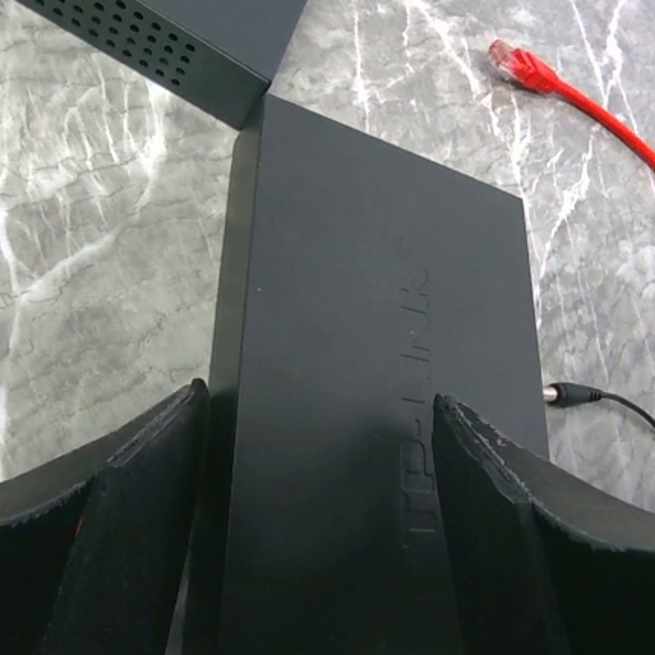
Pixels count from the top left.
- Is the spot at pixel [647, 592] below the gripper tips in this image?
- Yes.
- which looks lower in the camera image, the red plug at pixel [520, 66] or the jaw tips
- In the camera image, the jaw tips appear lower than the red plug at pixel [520, 66].
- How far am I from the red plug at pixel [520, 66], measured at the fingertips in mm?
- The fingertips are 205 mm from the red plug at pixel [520, 66].
